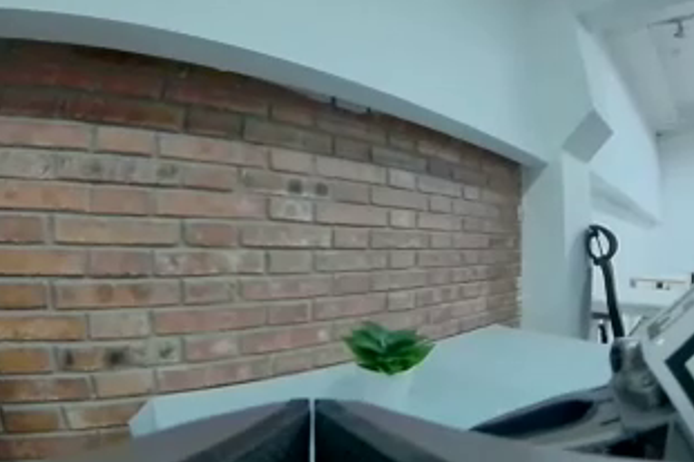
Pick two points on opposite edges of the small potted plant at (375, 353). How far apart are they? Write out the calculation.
Actual span ≈ 12.4 cm
Edges: (349, 338), (411, 374)
Span in pixels = √((411 - 349)² + (374 - 338)²) = 72 px
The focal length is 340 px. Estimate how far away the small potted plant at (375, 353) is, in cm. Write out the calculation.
Distance = focal length × actual span / span in pixels = 340 × 12.4 / 72 = 58.6 cm
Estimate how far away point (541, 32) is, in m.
1.26
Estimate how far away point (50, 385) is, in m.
0.48
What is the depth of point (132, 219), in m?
0.58
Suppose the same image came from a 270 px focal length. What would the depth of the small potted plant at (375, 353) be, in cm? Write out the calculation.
Distance = focal length × actual span / span in pixels = 270 × 12.4 / 72 = 46.5 cm
